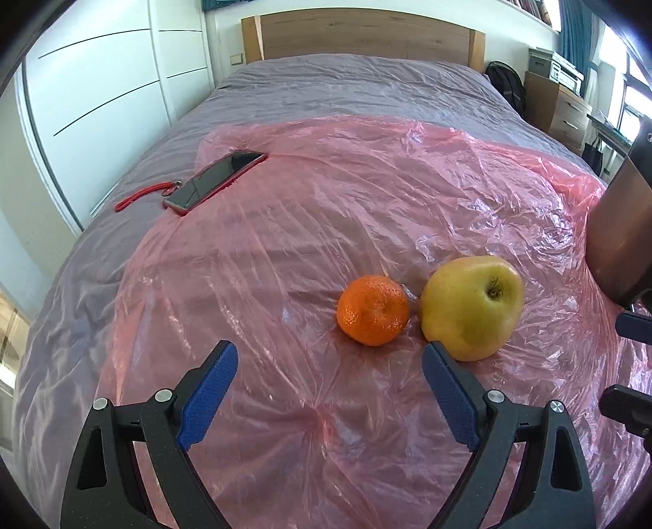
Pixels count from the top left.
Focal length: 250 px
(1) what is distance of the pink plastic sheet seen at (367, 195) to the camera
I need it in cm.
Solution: 22.1 centimeters from the camera.
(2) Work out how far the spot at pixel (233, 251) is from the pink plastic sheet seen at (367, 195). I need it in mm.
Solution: 128 millimeters or so.
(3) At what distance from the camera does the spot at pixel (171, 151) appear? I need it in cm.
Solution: About 38.8 centimeters.
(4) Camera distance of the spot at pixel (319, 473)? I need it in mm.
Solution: Depth: 104 millimeters.
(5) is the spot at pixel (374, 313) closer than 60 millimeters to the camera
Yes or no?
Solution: No.
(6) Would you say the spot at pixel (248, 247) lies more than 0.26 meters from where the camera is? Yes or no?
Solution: No.
